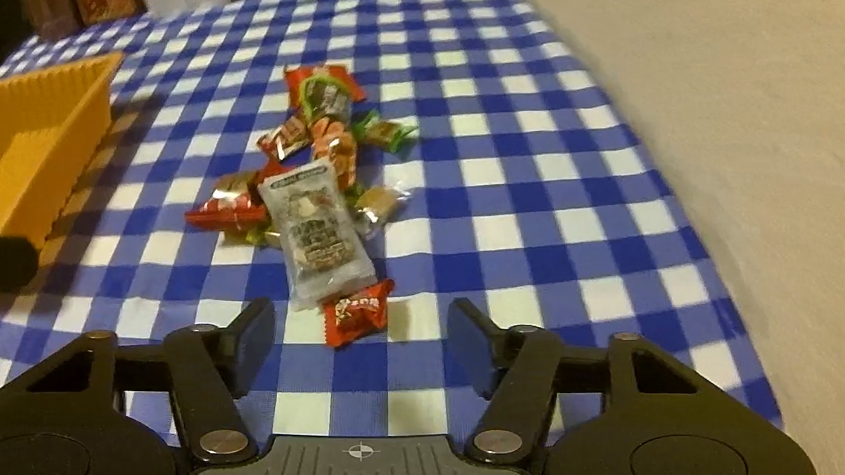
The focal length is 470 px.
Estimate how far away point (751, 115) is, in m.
0.178
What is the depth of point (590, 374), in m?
0.076
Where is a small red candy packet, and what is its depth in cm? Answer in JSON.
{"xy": [359, 314], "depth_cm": 23.6}
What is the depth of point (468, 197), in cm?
29.4
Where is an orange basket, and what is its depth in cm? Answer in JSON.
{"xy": [9, 161], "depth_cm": 40.2}
